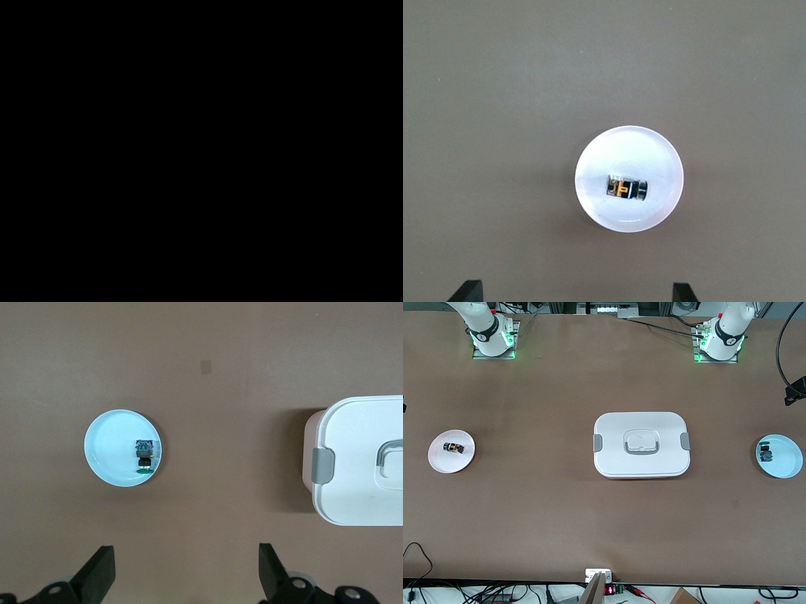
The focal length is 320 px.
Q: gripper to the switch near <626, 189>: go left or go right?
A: Right
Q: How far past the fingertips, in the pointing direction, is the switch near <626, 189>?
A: 37.1 cm
